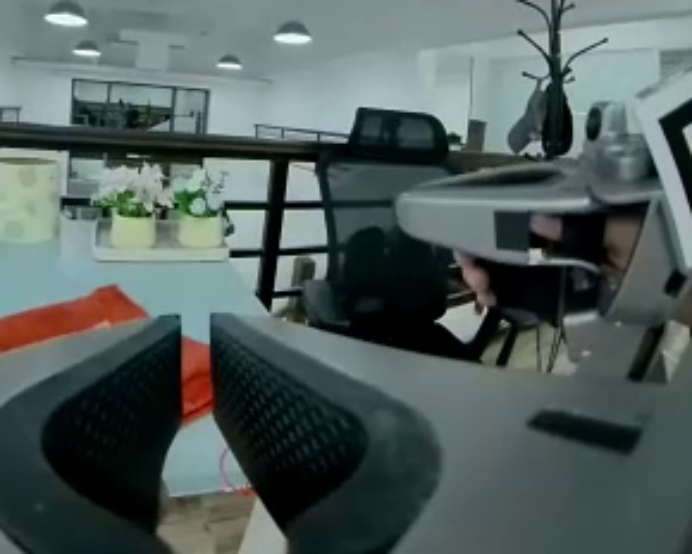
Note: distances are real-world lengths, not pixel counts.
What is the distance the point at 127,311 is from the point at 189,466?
27.2cm

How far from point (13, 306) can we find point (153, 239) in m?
0.362

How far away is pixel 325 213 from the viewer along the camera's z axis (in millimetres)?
1206

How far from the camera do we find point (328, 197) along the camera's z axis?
47.17 inches

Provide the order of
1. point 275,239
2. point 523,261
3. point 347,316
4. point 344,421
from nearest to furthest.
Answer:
point 344,421 < point 523,261 < point 347,316 < point 275,239

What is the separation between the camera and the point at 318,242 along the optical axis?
1473mm

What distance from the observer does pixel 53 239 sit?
65.2 centimetres

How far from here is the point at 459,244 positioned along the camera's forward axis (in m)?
0.196

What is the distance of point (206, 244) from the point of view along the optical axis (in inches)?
30.61

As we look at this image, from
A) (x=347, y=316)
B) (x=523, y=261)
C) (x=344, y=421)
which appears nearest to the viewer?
(x=344, y=421)

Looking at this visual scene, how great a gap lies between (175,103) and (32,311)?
668.4 centimetres

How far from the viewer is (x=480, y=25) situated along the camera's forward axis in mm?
3771

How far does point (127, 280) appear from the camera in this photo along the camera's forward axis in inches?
24.12

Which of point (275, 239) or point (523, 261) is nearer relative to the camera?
point (523, 261)

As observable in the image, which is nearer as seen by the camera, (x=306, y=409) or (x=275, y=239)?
(x=306, y=409)

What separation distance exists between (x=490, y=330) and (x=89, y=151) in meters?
1.348

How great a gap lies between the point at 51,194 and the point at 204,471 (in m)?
0.680

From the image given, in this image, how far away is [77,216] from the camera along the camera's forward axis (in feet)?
2.667

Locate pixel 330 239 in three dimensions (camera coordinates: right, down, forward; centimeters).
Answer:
(-4.8, -11.8, 122.2)

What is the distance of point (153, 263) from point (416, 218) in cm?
65.6

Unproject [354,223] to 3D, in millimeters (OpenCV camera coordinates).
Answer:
(31, -173, 1236)

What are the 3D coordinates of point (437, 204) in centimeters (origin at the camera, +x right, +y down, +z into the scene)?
(4.8, -3.5, 19.4)
